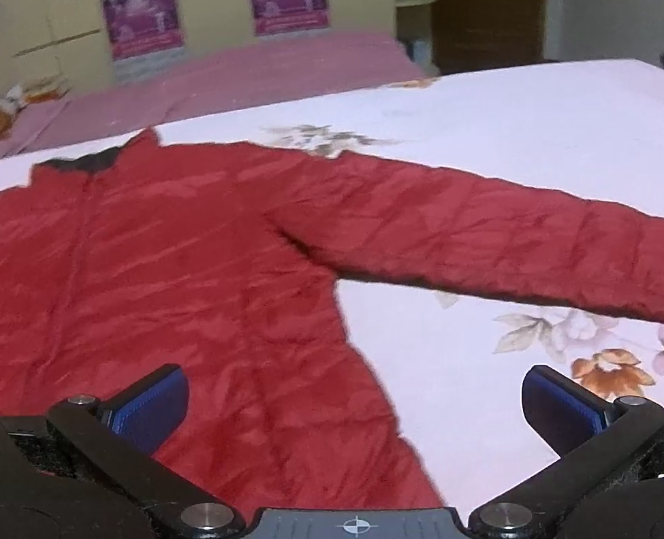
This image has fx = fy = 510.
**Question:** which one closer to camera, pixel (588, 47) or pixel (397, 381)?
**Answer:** Pixel (397, 381).

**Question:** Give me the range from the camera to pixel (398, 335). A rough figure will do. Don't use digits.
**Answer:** Thirty-four centimetres.

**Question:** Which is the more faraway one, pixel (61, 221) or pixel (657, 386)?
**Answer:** Pixel (61, 221).

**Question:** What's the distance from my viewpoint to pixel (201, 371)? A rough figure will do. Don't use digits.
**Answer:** Thirty-two centimetres.

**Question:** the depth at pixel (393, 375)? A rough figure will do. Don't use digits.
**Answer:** Thirty-two centimetres.

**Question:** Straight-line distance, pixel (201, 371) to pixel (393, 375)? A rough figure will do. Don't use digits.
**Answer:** Twelve centimetres.

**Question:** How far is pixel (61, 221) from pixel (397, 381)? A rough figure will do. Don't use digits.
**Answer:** Thirty-nine centimetres.

